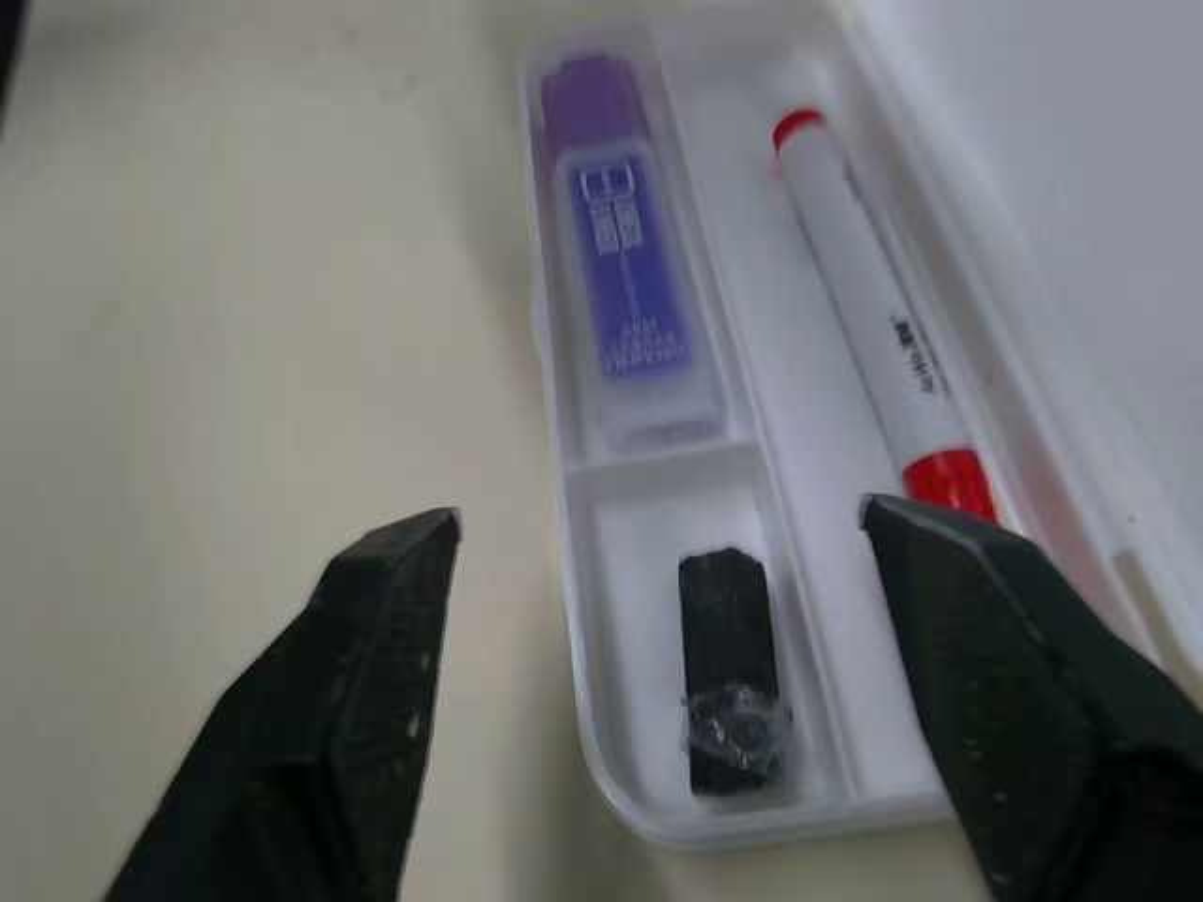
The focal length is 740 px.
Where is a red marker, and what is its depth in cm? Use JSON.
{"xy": [933, 451], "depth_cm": 14.4}
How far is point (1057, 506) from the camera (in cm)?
14.0
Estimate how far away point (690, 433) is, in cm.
15.8
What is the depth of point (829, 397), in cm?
15.7
